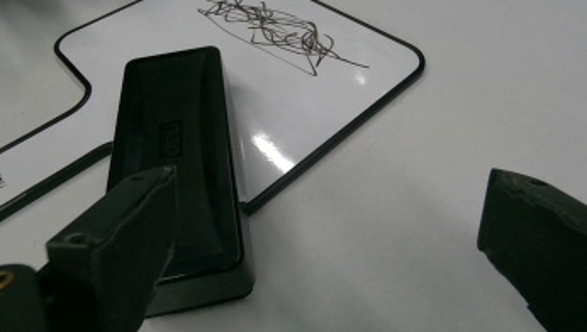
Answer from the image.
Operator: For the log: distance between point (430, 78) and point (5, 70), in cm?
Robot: Roughly 27.9 centimeters.
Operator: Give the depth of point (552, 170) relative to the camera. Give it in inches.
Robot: About 6.7 inches.
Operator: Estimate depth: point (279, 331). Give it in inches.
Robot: The camera is 5.4 inches from point (279, 331).
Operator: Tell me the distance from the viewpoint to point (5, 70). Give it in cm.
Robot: 24.8 centimeters, roughly.
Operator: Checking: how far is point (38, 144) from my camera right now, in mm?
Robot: I'd say 197 millimeters.
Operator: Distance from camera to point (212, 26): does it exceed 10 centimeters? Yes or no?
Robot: Yes
